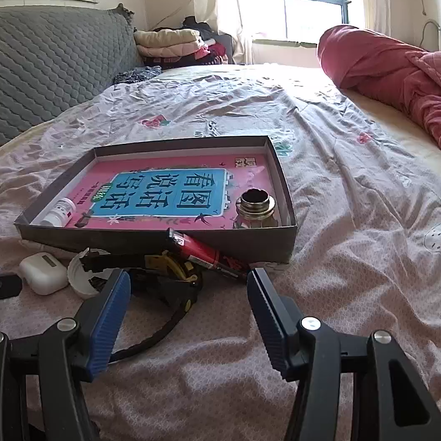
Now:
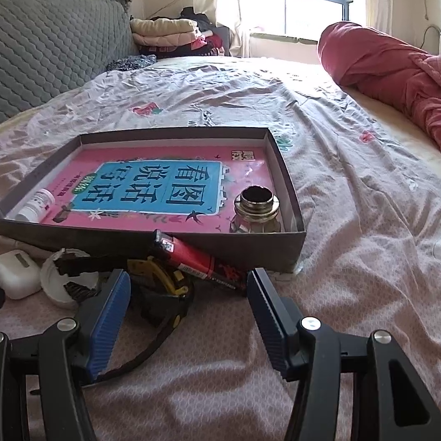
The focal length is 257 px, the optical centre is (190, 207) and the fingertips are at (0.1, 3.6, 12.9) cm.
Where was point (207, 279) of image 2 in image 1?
[213, 269]
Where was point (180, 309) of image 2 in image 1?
[191, 294]
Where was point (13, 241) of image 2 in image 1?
[39, 245]
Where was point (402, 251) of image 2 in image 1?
[391, 241]
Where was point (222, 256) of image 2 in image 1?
[226, 250]
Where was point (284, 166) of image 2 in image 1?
[281, 170]
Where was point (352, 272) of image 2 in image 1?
[341, 261]
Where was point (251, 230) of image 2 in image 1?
[251, 226]
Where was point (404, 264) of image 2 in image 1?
[392, 253]
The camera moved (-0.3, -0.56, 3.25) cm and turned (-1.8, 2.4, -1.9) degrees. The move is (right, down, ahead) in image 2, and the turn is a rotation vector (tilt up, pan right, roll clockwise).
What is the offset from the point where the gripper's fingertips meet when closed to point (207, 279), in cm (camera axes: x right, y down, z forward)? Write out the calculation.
Match in image 1: (213, 269)
Lens distortion: too large to triangulate
Estimated depth ≈ 16.4 cm
Right of the camera = (x − centre x) × depth / focal length = (207 − 190) × 16.4 / 257 = 1.1 cm
Down from the camera = (y − centre y) × depth / focal length = (279 − 207) × 16.4 / 257 = 4.6 cm
From the fingertips = (right, down, depth) − fingertips = (1.1, 4.6, 16.4) − (0.1, 3.6, 12.9) = (1.0, 1.0, 3.5) cm
Between the fingers? no
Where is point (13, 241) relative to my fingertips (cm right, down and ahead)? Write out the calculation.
Match in image 1: (39, 245)
Lens distortion: too large to triangulate
Estimated depth ≈ 21.1 cm
Right of the camera ≈ -17.7 cm
Down from the camera ≈ 3.4 cm
From the fingertips = (right, down, depth) − fingertips = (-17.7, 3.4, 21.1) − (0.1, 3.6, 12.9) = (-17.8, -0.2, 8.2) cm
Between the fingers? no
